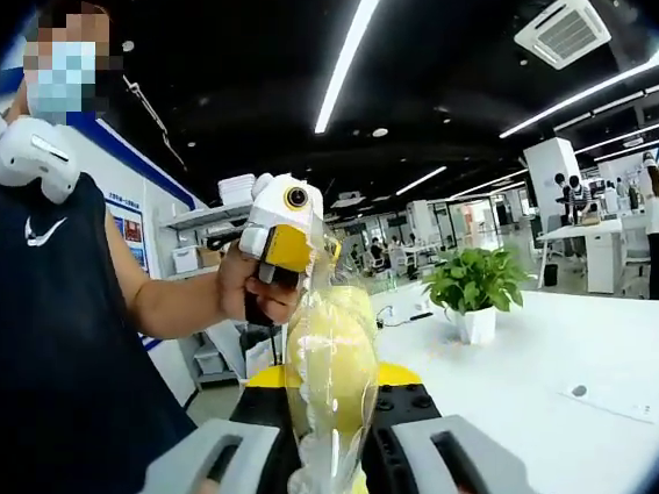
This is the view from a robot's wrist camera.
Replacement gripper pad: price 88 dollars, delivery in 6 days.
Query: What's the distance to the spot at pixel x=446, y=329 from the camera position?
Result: 0.86 metres.
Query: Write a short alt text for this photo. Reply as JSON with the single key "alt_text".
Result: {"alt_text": "A gripper holds a yellow item in clear plastic in an office while a person on the left holds a white and yellow device."}
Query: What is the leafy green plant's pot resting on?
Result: The plant's pot is resting on a white table.
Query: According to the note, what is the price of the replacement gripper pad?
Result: 88 dollars
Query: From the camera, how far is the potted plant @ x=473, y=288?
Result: 0.59 metres.
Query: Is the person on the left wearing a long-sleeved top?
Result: No, it's sleeveless.
